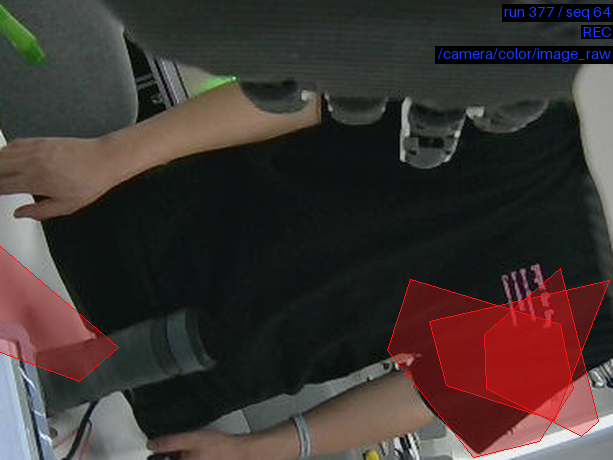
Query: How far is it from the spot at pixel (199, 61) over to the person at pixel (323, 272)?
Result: around 99.1cm
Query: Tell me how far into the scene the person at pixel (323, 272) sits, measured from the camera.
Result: around 108.9cm
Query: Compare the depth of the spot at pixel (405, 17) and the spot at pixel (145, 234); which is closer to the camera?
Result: the spot at pixel (405, 17)
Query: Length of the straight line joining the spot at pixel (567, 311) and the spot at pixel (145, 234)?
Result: around 63.0cm
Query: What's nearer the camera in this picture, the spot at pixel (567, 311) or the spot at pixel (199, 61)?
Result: the spot at pixel (199, 61)
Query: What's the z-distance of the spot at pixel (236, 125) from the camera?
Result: around 101.2cm
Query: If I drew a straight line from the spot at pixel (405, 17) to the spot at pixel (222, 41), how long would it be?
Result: around 2.4cm
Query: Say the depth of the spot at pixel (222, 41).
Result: around 9.7cm
